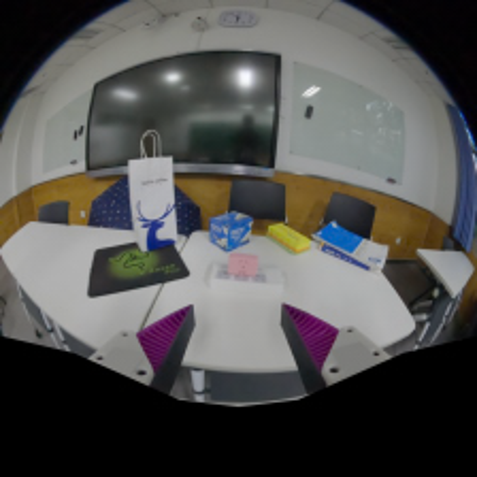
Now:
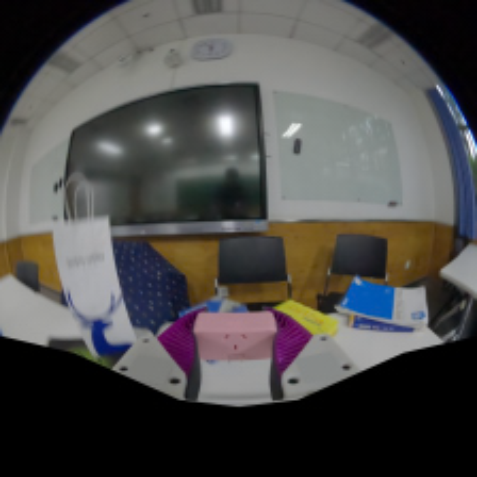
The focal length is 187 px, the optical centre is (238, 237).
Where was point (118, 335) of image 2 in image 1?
[165, 234]
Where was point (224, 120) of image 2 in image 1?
[244, 80]
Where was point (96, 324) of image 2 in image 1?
[153, 225]
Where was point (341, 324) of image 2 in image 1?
[314, 247]
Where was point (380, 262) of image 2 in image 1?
[366, 225]
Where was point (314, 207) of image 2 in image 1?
[317, 165]
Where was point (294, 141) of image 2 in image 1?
[307, 107]
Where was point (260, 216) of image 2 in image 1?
[269, 164]
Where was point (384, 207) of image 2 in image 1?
[382, 181]
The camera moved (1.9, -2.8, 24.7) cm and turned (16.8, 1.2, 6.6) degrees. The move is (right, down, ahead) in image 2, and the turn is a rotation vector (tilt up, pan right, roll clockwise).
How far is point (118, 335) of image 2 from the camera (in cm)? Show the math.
Match in image 1: (165, 234)
Lens distortion: too large to triangulate
Estimated depth ≈ 29.0 cm
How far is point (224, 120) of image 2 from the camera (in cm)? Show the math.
Match in image 1: (244, 80)
Lens distortion: too large to triangulate
Estimated depth ≈ 112.5 cm
